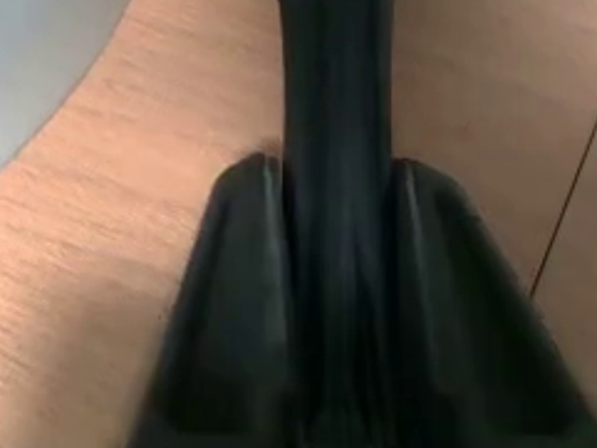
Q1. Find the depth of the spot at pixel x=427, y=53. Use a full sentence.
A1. In this image, the depth of the spot at pixel x=427, y=53 is roughly 14.7 centimetres.

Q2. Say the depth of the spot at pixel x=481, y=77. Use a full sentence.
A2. The spot at pixel x=481, y=77 lies at roughly 14.4 centimetres from the camera.

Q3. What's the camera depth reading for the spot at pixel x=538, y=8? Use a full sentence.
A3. The scene depth at the spot at pixel x=538, y=8 is 15.0 centimetres.

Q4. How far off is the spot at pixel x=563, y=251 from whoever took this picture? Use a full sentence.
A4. In camera coordinates, the spot at pixel x=563, y=251 has a depth of 13.3 centimetres.

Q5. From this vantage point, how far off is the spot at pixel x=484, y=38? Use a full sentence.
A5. Seen from the camera, the spot at pixel x=484, y=38 lies at a depth of 14.7 centimetres.

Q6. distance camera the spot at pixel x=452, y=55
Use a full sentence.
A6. The distance between the lens and the spot at pixel x=452, y=55 is 14.6 centimetres.

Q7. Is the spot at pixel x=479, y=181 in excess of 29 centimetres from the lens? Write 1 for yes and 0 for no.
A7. 0

